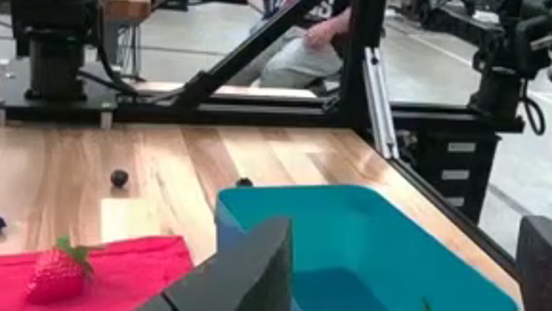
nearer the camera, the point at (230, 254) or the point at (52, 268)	point at (230, 254)
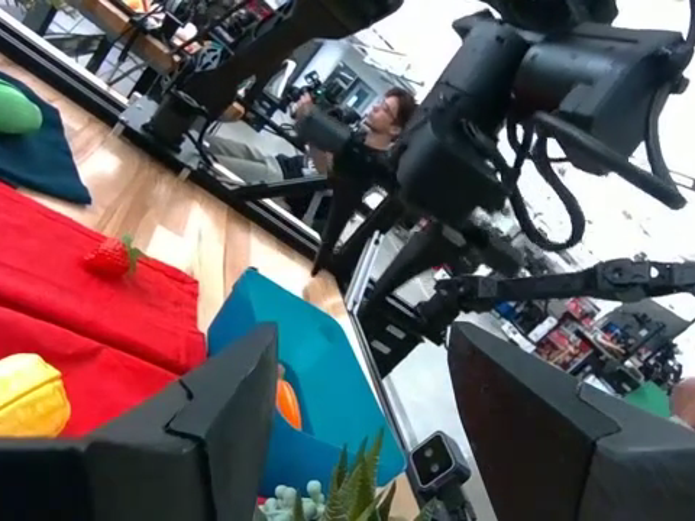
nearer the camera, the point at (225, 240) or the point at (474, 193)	point at (474, 193)
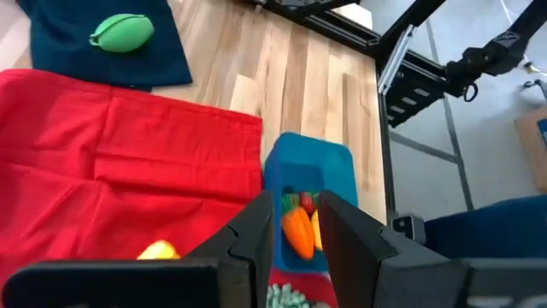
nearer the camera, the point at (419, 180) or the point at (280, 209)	point at (280, 209)
